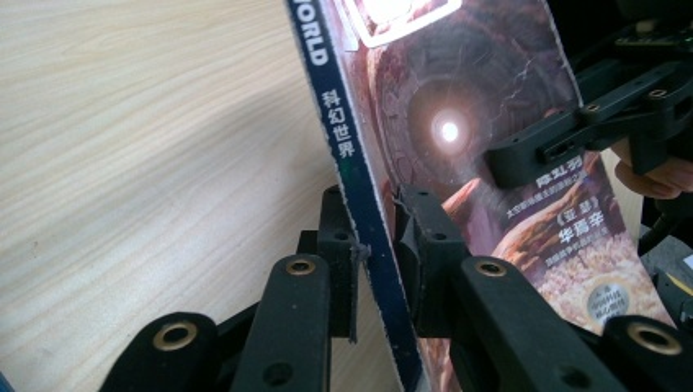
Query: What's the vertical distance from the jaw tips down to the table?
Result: approx. 9.9 centimetres
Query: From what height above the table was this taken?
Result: approx. 18.7 centimetres
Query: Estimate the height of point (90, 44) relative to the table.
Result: approx. 0.0 centimetres
